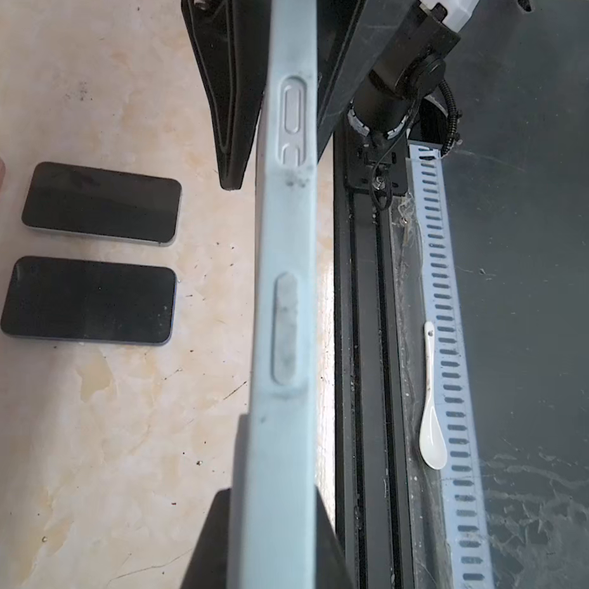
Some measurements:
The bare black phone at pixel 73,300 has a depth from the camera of 38.8 centimetres.
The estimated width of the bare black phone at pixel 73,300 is 7.0 centimetres.
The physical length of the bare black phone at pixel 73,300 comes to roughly 14.8 centimetres.
